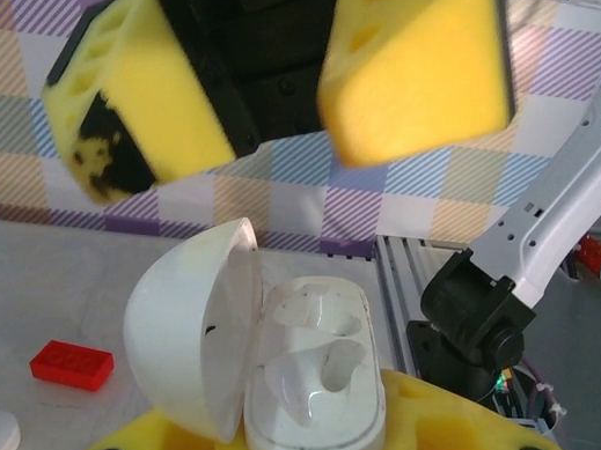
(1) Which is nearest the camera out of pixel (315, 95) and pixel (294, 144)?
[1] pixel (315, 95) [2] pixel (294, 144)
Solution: 1
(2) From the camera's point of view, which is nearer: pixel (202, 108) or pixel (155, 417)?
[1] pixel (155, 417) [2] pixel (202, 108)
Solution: 1
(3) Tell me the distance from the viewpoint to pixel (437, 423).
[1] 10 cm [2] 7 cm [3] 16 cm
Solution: 2
